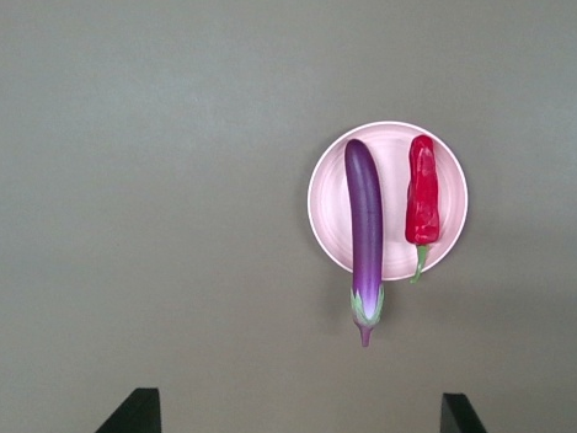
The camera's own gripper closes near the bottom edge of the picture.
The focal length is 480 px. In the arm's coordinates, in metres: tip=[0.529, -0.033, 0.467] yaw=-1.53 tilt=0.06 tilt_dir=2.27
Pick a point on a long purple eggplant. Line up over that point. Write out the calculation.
Long purple eggplant: pixel (361, 167)
Going straight down, the gripper lands at: (341, 243)
Offset right in the picture ≈ 0.027 m
Offset up in the picture ≈ 0.095 m
Picture right, in the arm's axes = (cos(yaw), sin(yaw)) = (cos(-1.53), sin(-1.53)) = (0.041, -0.999)
Picture up, in the arm's axes = (-sin(yaw), cos(yaw)) = (0.999, 0.041)
Move = offset right × picture right + offset up × picture up = 0.027 × (0.041, -0.999) + 0.095 × (0.999, 0.041) = (0.096, -0.023) m
Target = tip + move = (0.529, -0.033) + (0.096, -0.023) = (0.625, -0.056) m
Distance to move = √(0.096² + (-0.023)²) = 0.099 m
Lined up to begin with (within 0.02 m)? 0.099 ≥ 0.02, so no
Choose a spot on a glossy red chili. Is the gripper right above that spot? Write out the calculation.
Glossy red chili: pixel (421, 231)
Going straight down, the gripper lands at: (341, 243)
Offset right in the picture ≈ 0.098 m
Offset up in the picture ≈ 0.018 m
Picture right, in the arm's axes = (cos(yaw), sin(yaw)) = (cos(-1.53), sin(-1.53)) = (0.041, -0.999)
Picture up, in the arm's axes = (-sin(yaw), cos(yaw)) = (0.999, 0.041)
Move = offset right × picture right + offset up × picture up = 0.098 × (0.041, -0.999) + 0.018 × (0.999, 0.041) = (0.022, -0.097) m
Target = tip + move = (0.529, -0.033) + (0.022, -0.097) = (0.551, -0.130) m
Distance to move = √(0.022² + (-0.097)²) = 0.099 m
Lined up (within 0.02 m)? 0.099 ≥ 0.02, so no
